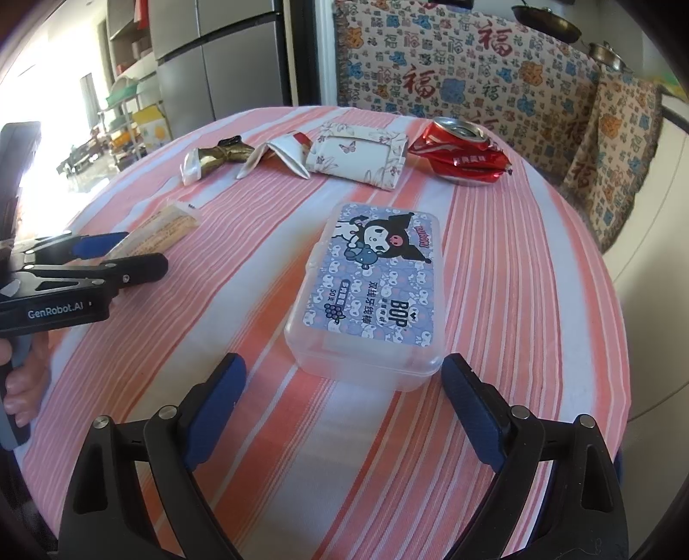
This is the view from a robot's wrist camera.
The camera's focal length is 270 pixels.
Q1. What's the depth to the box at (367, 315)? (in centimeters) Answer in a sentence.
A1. In camera coordinates, the box at (367, 315) has a depth of 9.5 cm.

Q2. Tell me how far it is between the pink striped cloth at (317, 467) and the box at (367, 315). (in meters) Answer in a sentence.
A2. The estimated distance from the box at (367, 315) to the pink striped cloth at (317, 467) is 0.063 m.

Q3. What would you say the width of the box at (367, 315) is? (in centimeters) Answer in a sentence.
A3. The physical width of the box at (367, 315) comes out to 5.7 cm.

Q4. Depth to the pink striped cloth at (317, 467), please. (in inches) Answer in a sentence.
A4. The pink striped cloth at (317, 467) lies at roughly 3.4 in from the camera.

